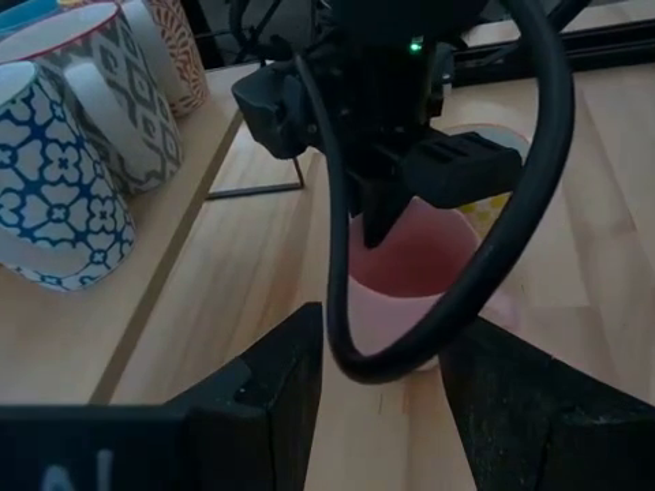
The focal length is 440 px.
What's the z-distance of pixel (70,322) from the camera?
About 9.7 in.

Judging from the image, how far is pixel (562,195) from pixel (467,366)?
Around 15.4 in.

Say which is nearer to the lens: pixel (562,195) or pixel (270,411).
Pixel (270,411) is nearer.

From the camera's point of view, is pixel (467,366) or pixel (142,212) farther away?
Pixel (142,212) is the farther one.

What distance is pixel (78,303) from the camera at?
Roughly 10.0 in.

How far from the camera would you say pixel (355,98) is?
9.0 in.

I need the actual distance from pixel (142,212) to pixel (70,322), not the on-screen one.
approx 3.5 in

